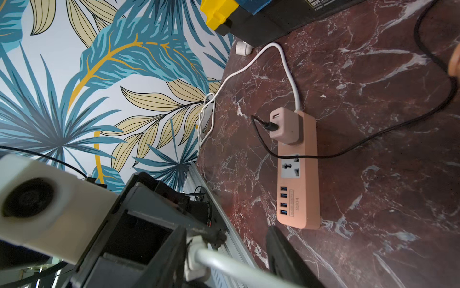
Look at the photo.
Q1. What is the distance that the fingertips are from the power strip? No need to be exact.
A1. 16 centimeters

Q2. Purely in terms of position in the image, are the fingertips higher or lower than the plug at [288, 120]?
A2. lower

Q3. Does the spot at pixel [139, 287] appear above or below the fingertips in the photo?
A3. below

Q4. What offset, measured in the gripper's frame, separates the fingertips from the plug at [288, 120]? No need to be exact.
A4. 8 centimeters to the right, then 1 centimeter up, then 15 centimeters forward

